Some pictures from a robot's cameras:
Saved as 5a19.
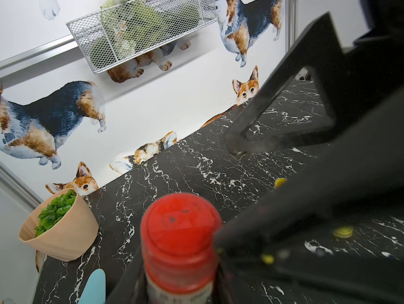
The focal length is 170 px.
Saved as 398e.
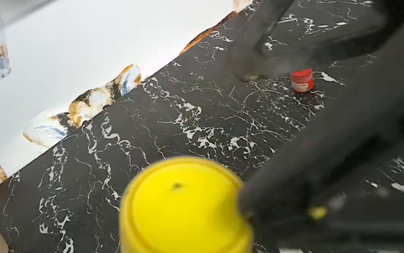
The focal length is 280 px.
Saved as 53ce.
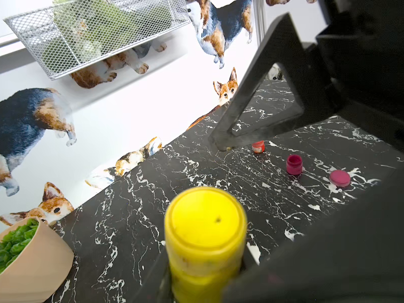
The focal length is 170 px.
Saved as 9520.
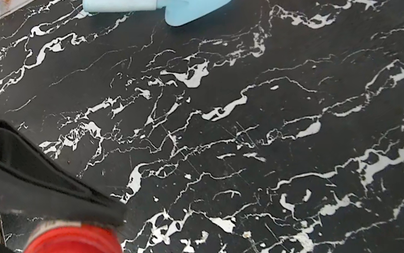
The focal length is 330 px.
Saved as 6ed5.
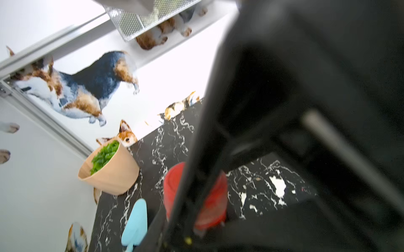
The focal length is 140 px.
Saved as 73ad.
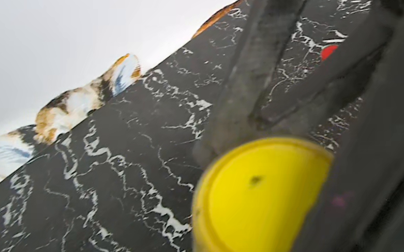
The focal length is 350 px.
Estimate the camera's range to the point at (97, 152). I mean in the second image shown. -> Around 0.534 metres
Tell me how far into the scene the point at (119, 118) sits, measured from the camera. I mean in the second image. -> Around 0.584 metres
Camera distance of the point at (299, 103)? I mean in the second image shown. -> Around 0.454 metres
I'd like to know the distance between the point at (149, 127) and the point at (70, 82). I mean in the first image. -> Around 0.286 metres
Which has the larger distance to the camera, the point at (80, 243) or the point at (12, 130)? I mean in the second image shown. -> The point at (12, 130)
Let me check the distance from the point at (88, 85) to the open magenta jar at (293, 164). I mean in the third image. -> Around 0.610 metres
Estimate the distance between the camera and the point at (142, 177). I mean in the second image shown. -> Around 0.072 metres
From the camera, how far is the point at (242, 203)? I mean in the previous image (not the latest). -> Around 0.289 metres
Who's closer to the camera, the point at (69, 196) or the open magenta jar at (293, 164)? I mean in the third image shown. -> The open magenta jar at (293, 164)
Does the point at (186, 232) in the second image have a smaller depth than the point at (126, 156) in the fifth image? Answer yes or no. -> Yes
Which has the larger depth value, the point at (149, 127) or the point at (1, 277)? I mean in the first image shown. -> The point at (149, 127)
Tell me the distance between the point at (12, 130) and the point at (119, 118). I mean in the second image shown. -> Around 0.229 metres
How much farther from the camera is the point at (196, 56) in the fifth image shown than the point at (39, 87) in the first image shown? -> 0.204 metres
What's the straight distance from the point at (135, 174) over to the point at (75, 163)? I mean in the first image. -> Around 0.215 metres
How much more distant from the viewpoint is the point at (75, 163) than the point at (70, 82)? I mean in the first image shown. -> Around 0.084 metres
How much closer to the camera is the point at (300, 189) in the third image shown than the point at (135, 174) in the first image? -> 0.238 metres
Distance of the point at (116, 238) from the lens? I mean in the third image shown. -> Around 0.422 metres
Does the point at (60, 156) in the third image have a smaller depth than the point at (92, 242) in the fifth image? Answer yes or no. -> No
